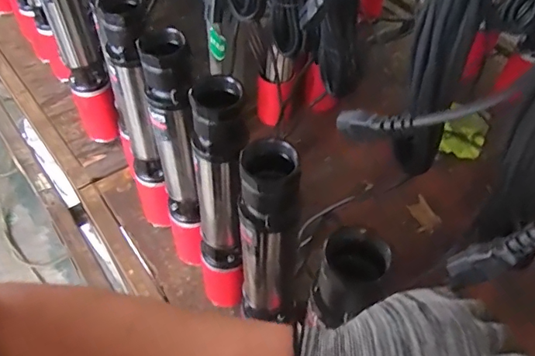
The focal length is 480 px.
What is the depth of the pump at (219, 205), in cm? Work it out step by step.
Edge pixels: (216, 74), (225, 307)
True size ~ 30.5 cm
Apparent size = sqrt((225 - 216)**2 + (307 - 74)**2) = 233 px
Distance = focal length * true size / apparent size = 480 * 30.5 / 233 = 62.8 cm
